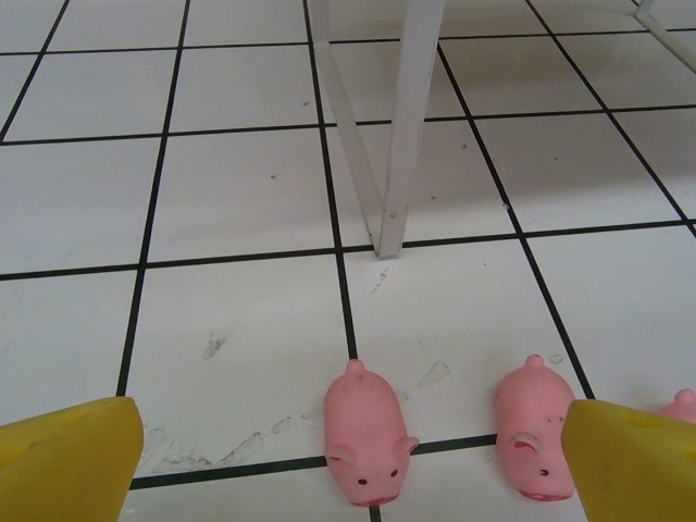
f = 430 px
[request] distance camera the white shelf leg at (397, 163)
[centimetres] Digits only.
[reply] 16.9
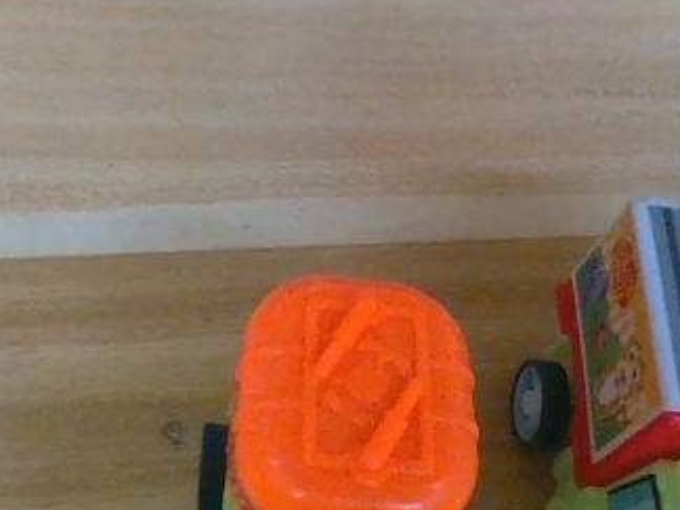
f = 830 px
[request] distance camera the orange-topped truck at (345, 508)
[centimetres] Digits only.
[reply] 7.7
